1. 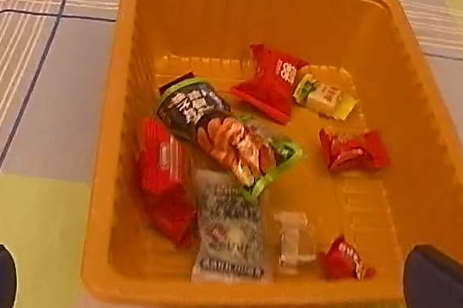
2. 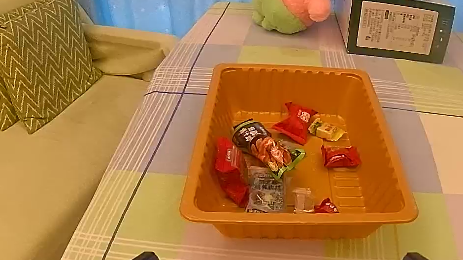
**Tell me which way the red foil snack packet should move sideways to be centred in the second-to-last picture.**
right

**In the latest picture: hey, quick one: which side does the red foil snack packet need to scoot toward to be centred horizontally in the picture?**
left

